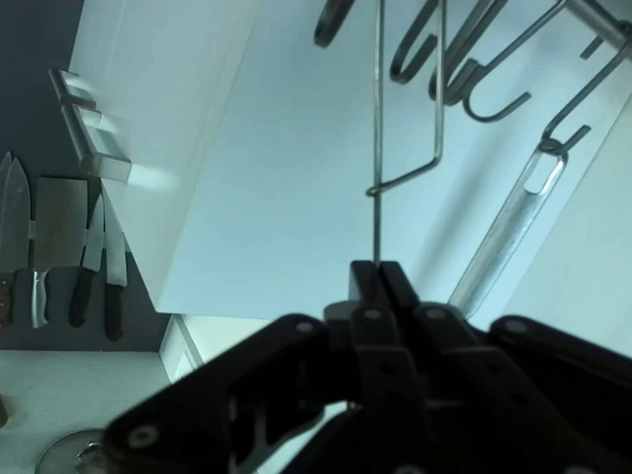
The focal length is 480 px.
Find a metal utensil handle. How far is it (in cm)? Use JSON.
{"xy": [525, 201], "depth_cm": 27.7}
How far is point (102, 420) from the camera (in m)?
0.829
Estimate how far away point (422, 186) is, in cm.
32.3
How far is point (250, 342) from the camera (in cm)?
11.4
